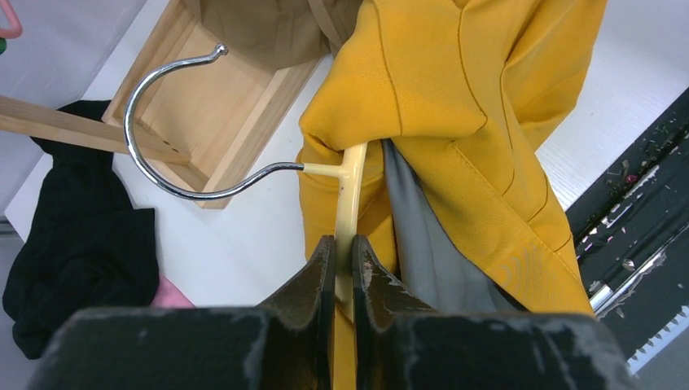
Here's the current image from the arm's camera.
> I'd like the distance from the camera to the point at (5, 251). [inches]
25.6 in
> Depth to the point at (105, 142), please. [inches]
16.2 in
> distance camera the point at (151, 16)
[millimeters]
593 mm
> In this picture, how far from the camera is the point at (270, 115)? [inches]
19.0 in
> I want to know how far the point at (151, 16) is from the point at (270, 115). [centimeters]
31.5 cm
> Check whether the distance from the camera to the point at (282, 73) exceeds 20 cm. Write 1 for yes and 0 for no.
1
